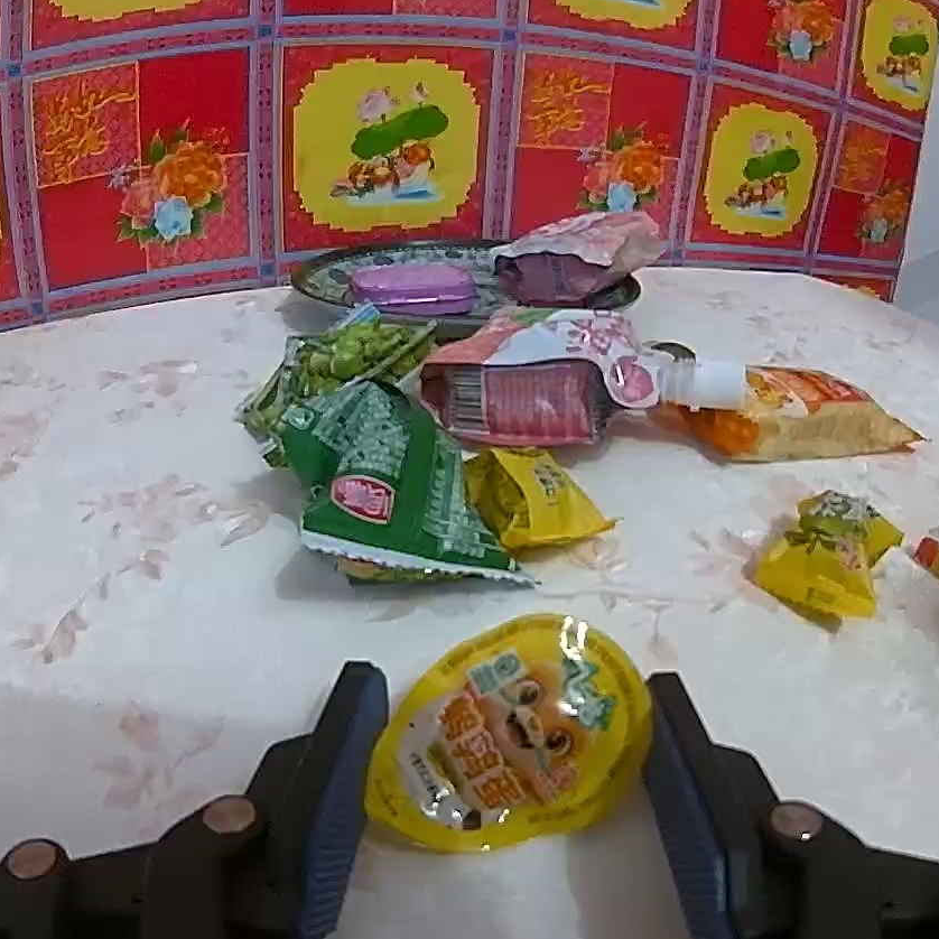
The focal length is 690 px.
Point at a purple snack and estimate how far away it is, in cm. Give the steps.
Pixel: (419, 289)
Endpoints: (351, 289), (475, 289)
Size in pixels = 475 − 351 = 124 px
Actual size ≈ 5.8 cm
Depth = focal length × actual size ÷ size in pixels = 690 × 5.8 ÷ 124 = 32.3 cm
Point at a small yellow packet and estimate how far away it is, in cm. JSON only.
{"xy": [817, 567], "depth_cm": 15.6}
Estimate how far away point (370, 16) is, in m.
0.312
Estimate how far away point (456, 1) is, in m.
0.324
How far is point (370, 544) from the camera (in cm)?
13.7
